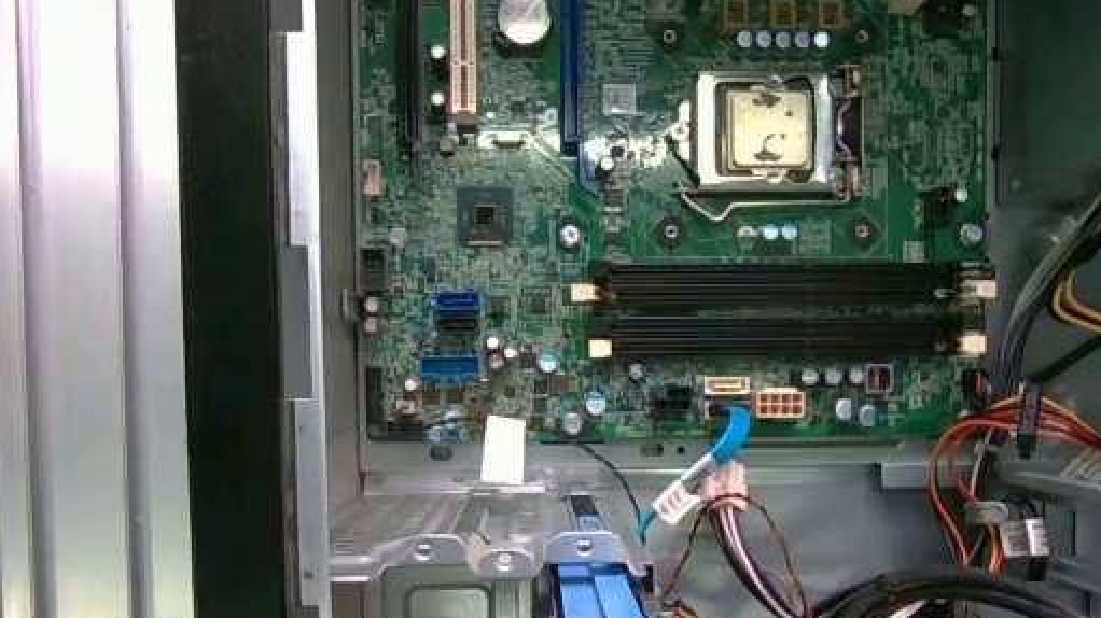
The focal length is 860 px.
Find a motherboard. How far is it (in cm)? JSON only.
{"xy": [673, 128], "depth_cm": 32.7}
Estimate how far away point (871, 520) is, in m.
0.350
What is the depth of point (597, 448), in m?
0.341
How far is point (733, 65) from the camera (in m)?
0.329
